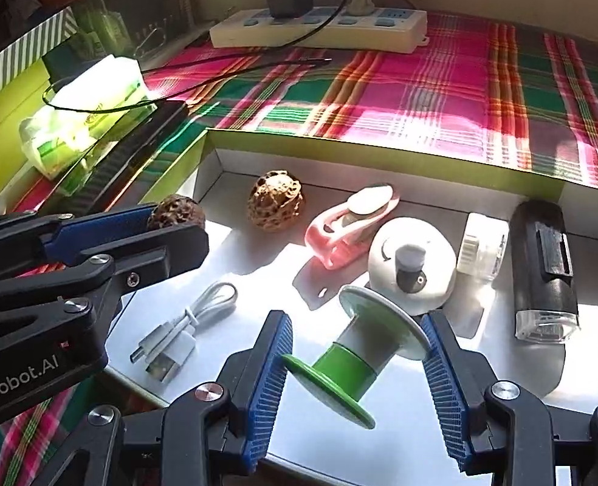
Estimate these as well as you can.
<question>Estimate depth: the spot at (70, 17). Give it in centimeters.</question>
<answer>Around 33 cm.</answer>
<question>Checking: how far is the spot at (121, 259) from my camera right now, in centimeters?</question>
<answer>I'd say 12 cm.</answer>
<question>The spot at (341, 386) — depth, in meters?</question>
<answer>0.09 m.</answer>
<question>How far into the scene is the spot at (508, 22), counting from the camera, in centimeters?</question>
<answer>Somewhere near 35 cm.</answer>
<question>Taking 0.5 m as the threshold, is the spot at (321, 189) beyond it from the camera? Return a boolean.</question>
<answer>false</answer>
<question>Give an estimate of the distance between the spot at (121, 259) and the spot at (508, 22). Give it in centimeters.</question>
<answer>I'd say 48 cm.</answer>
